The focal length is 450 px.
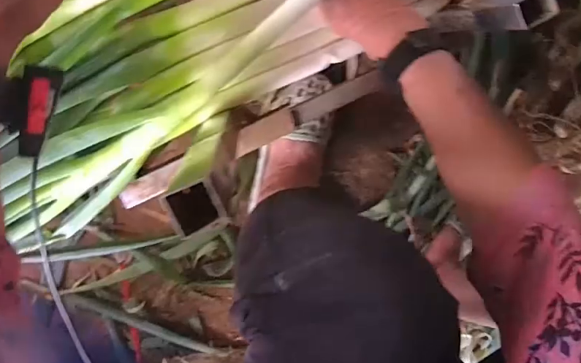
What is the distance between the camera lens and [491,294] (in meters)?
0.296

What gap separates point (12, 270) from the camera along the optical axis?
25.3 centimetres

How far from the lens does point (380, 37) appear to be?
37.6 cm

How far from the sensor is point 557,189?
0.269 metres

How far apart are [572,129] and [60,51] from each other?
0.689 m

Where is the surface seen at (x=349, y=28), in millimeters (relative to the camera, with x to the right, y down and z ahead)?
(54, -131, 372)

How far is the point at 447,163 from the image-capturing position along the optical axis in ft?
1.077

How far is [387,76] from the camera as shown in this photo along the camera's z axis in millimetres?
359

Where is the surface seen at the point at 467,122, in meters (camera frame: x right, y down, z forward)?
(0.133, -0.041, 0.315)

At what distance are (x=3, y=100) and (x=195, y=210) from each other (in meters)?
0.422

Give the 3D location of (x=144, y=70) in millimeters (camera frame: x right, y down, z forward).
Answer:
(-129, -98, 375)

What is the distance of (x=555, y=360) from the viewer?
0.739 feet

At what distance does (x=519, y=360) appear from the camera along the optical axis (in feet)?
0.822

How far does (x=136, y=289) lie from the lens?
68.7 cm
